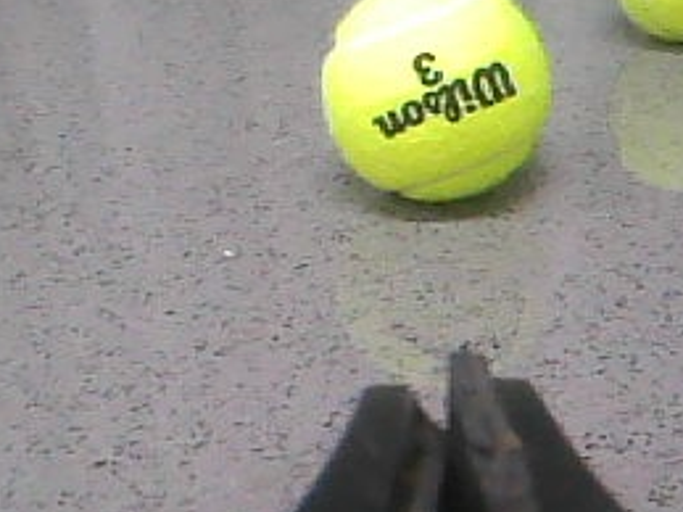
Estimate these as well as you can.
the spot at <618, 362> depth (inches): 12
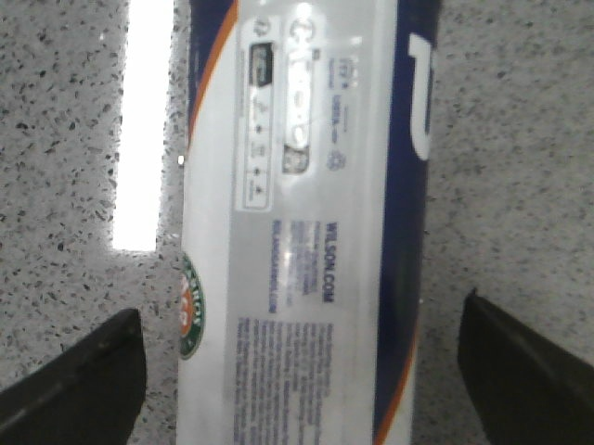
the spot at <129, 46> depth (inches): 7
